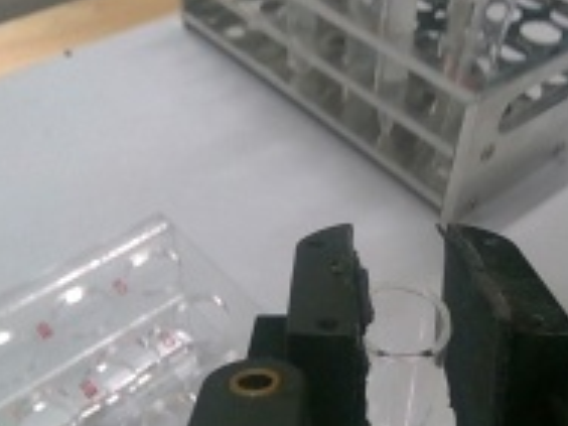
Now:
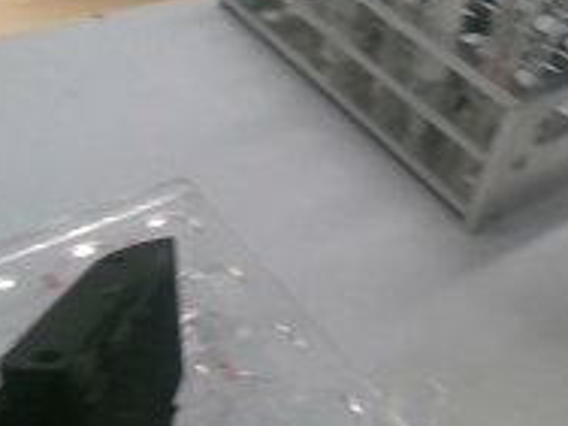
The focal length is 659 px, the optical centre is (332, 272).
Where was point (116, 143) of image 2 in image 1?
[98, 178]
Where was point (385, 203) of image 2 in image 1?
[363, 206]
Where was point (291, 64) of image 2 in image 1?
[260, 78]
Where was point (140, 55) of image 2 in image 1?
[112, 87]
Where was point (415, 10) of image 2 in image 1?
[372, 13]
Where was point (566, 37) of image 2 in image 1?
[519, 24]
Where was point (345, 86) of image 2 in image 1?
[314, 94]
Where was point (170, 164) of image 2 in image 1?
[152, 193]
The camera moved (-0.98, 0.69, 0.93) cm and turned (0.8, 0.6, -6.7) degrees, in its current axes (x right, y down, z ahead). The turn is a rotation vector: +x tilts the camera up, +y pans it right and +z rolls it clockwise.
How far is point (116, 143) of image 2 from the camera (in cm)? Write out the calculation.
In image 1: (98, 178)
Lens distortion: small
Corrected for the turn = (98, 178) rotated by (-0.8, -0.6, 6.7) degrees = (103, 160)
Shift in y = 160 − 143 = 17 px
Pixels from centre = 160 − 272 = -112 px
Depth = (focal length × move down − pixels from centre × move ahead) ÷ shift = (659 × 0.69 − (-112) × 0.93) ÷ 17 = (454.71 − (-104.16)) ÷ 17 = 558.87 ÷ 17 = 32.9 cm
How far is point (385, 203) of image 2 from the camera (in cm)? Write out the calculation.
In image 1: (363, 206)
Lens distortion: small
Corrected for the turn = (363, 206) rotated by (-0.8, -0.6, 6.7) degrees = (363, 219)
Shift in x = 363 − 385 = -22 px
Pixels from centre = 363 − 332 = 31 px
Depth = (focal length × move right − pixels from centre × move ahead) ÷ shift = (659 × (-0.98) − 31 × 0.93) ÷ (-22) = (-645.82 − 28.83) ÷ (-22) = -674.65 ÷ (-22) = 30.7 cm
